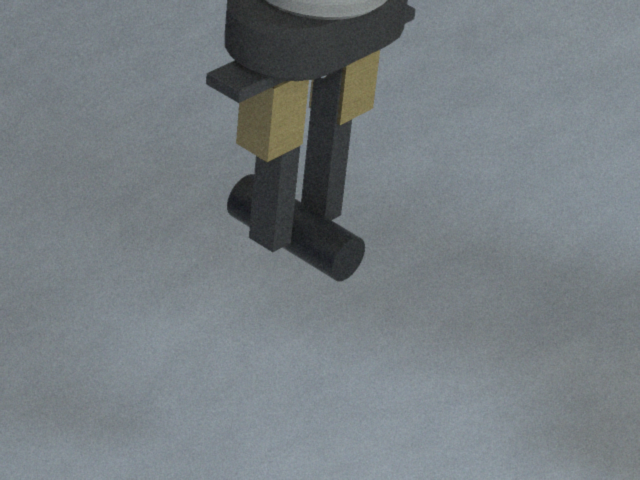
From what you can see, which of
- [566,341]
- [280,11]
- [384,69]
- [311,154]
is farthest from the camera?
[384,69]

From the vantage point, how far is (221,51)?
187.8 centimetres

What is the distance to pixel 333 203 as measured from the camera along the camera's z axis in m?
0.981

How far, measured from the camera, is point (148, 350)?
4.536 feet

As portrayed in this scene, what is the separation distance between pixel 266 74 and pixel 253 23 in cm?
2.1

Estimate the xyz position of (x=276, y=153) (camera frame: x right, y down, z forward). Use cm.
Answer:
(-1.8, -3.6, 92.6)

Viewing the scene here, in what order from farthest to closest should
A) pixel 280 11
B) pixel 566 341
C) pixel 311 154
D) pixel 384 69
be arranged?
pixel 384 69 → pixel 566 341 → pixel 311 154 → pixel 280 11

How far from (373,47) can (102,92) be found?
3.352ft

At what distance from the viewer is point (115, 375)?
4.492 feet

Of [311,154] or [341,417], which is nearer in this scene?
[311,154]

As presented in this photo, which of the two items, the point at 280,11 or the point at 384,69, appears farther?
the point at 384,69

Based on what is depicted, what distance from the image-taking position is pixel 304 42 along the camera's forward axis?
88.4 centimetres

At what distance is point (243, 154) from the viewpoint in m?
1.630

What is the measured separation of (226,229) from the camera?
151.1cm

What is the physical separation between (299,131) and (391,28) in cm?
5.8

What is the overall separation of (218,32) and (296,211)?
97.7 centimetres

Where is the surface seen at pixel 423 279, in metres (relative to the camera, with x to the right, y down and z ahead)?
(0.060, 0.023, 1.311)

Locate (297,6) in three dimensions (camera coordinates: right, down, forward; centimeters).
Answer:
(-0.9, -9.2, 88.5)

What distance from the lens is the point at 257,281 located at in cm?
140.9

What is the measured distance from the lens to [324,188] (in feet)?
3.194

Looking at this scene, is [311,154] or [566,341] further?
[566,341]

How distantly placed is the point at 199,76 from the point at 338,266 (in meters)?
0.899

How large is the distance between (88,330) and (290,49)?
598mm
